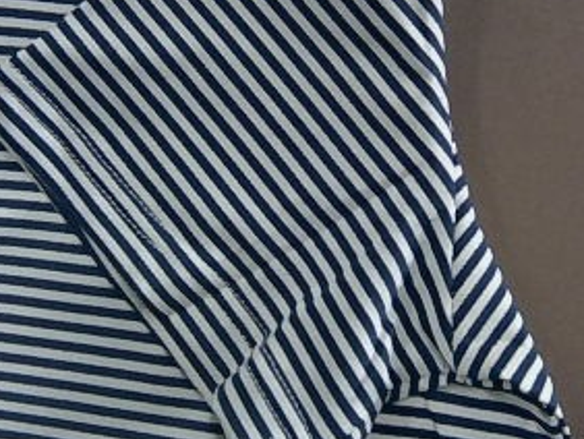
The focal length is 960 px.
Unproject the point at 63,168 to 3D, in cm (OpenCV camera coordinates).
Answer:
(-7.3, -1.6, 30.9)

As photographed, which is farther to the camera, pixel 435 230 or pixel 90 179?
pixel 90 179

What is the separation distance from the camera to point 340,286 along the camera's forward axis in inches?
11.35

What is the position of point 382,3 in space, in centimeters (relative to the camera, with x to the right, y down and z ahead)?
(2.7, -6.5, 28.8)

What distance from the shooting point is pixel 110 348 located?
30.8 cm

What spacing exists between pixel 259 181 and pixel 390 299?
55 millimetres

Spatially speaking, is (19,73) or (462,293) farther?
(19,73)

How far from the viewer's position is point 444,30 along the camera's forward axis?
0.981 ft

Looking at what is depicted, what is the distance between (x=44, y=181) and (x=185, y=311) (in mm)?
62

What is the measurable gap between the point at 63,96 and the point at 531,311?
0.163 meters

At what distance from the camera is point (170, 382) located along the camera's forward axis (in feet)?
1.000

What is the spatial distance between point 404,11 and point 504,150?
0.173ft

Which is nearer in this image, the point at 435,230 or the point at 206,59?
the point at 435,230

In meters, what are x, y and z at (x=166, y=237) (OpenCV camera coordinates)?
(-0.039, 0.006, 0.302)

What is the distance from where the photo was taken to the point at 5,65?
305mm

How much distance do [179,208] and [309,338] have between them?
0.193 feet

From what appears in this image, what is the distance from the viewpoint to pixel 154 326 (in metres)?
0.304

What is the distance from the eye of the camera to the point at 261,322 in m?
0.300

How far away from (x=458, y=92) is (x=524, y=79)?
21 mm

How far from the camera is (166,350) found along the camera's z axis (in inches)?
12.02

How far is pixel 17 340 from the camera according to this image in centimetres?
31.3
